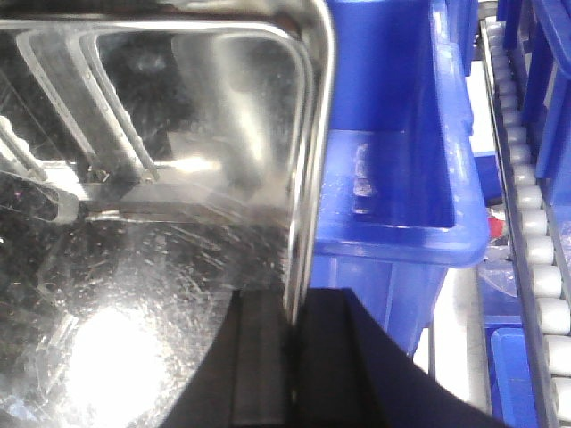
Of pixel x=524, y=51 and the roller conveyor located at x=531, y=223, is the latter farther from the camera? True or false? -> false
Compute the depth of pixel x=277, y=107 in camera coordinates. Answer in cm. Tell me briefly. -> Looking through the camera, pixel x=277, y=107 is about 17.2 centimeters away.
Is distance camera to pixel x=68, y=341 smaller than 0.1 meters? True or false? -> false
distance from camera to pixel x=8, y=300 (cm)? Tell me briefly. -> Measured from the camera, pixel x=8, y=300 is 21.5 centimeters away.
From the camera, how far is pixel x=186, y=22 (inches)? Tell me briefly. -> The depth of pixel x=186, y=22 is 6.6 inches.
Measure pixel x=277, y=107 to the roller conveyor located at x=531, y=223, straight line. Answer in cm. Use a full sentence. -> The actual distance between pixel x=277, y=107 and the roller conveyor located at x=531, y=223 is close to 38.0 centimeters.
